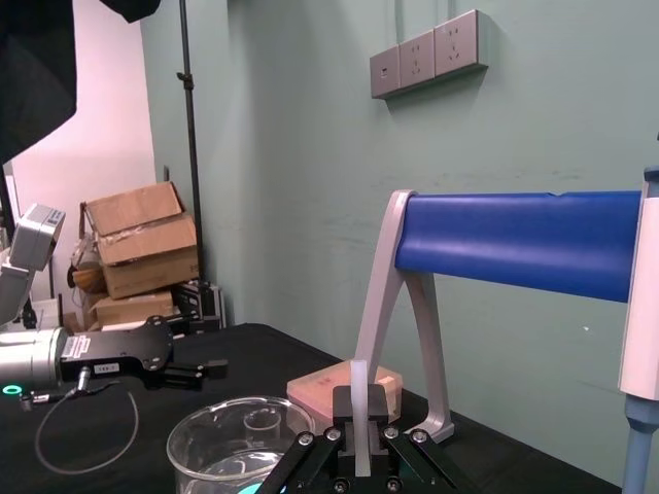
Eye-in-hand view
(1) is the surface at (359, 124) nearer to camera compared to the surface at (434, 87)
Solution: Nope
(2) I need to know which of the surface at (304, 51) and the surface at (278, 425) is farther from the camera.
Solution: The surface at (304, 51)
(3) Estimate the real-world distance between the surface at (278, 425) and the surface at (231, 196).
Solution: 143.9cm
(4) Between the surface at (484, 375) and the surface at (41, 297), what's the distance?
Solution: 246.0cm
(5) distance camera the surface at (484, 375)
Solution: 78.2cm
(6) Is the surface at (231, 196) nearer the camera than the surface at (41, 297), or is it the reverse?
Solution: The surface at (231, 196)
